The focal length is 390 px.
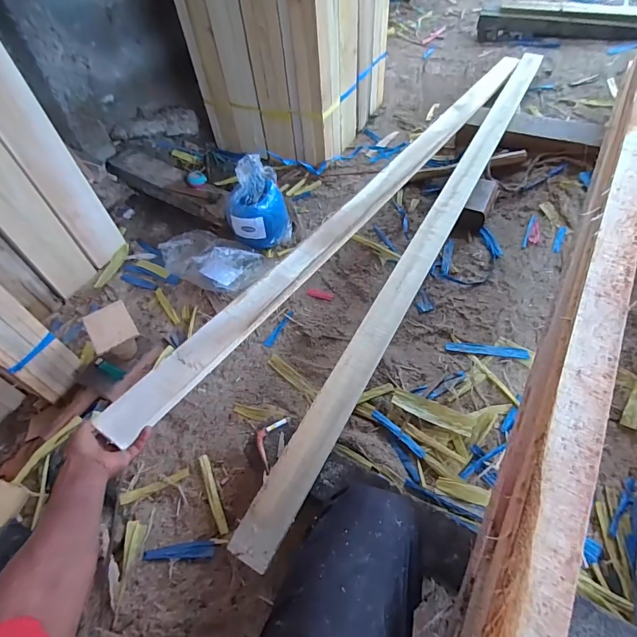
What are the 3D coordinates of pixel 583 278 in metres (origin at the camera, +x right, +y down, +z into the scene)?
(0.495, -0.074, 0.721)

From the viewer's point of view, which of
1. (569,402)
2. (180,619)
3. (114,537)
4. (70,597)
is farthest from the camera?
(114,537)

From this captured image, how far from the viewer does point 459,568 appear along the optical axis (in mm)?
615

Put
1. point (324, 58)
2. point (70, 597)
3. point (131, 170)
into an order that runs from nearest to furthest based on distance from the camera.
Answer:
1. point (70, 597)
2. point (324, 58)
3. point (131, 170)

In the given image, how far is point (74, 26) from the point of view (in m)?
1.208

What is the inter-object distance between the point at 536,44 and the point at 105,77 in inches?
71.46

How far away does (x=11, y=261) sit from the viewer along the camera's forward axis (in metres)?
0.974

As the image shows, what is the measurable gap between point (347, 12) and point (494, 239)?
809 millimetres

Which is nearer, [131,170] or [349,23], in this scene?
[349,23]

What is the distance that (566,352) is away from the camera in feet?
2.072

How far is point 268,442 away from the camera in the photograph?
0.740m

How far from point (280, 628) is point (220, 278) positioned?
2.668 feet

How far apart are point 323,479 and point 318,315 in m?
0.438

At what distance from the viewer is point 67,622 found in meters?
0.371

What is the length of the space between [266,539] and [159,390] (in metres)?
0.307

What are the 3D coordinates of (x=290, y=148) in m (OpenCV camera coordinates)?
(-0.102, -0.626, 1.422)

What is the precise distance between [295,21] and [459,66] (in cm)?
100.2

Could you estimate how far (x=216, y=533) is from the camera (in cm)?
72.9

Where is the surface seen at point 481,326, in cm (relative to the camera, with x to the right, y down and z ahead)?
(41.8, 2.1, 98.7)

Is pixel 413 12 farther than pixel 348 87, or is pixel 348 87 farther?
pixel 413 12

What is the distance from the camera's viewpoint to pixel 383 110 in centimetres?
159.9

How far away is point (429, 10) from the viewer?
2.065 metres

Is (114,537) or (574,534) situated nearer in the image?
(574,534)
